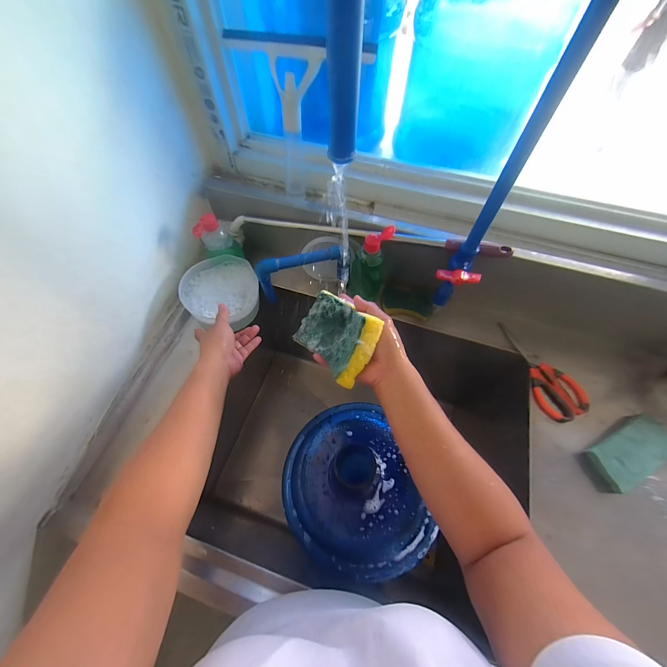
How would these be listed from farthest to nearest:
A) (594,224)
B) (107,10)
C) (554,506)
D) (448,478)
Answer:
(594,224), (554,506), (107,10), (448,478)

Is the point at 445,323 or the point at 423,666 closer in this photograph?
the point at 423,666

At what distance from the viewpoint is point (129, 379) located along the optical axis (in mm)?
514

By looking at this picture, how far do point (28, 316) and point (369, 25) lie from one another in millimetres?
687

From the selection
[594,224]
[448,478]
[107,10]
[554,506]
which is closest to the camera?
[448,478]

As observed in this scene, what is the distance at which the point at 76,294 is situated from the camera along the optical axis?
1.310ft

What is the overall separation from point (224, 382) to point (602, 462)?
60.5 cm

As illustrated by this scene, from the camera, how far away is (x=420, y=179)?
21.56 inches

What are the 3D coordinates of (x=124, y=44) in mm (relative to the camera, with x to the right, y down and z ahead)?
(-283, -390, 384)

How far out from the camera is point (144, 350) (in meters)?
0.537

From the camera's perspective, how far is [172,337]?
569 millimetres

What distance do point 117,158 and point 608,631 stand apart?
0.718 meters

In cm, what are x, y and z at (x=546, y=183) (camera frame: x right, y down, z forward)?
(61.6, -43.3, 82.0)

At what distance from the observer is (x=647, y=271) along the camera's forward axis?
50.0 centimetres

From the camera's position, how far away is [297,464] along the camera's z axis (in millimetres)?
474

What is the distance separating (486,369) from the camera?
2.424ft

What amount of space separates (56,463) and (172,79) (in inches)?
24.85

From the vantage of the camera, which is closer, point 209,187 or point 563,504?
point 563,504

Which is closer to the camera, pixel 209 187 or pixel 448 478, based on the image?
pixel 448 478

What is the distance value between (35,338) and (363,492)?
18.96 inches

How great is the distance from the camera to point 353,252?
549 mm

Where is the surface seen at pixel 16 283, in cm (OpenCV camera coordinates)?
(-36.8, -5.8, 33.0)

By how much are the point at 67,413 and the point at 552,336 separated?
2.839 ft
